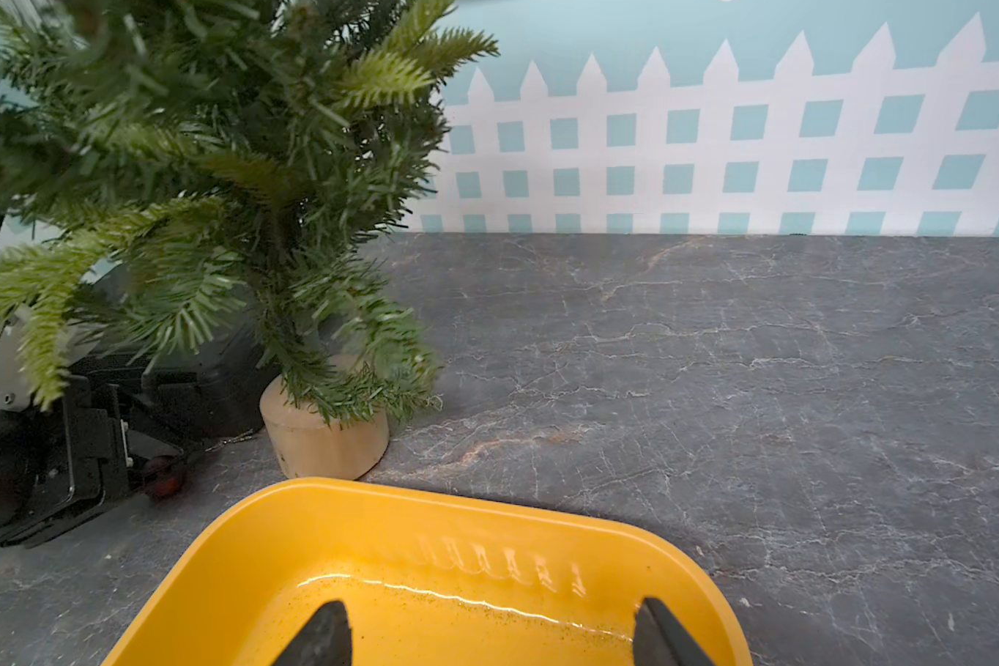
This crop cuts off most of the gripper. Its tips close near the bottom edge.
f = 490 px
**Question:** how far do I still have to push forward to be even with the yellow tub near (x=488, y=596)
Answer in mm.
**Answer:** 118

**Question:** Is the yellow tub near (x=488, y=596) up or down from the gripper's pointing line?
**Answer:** down

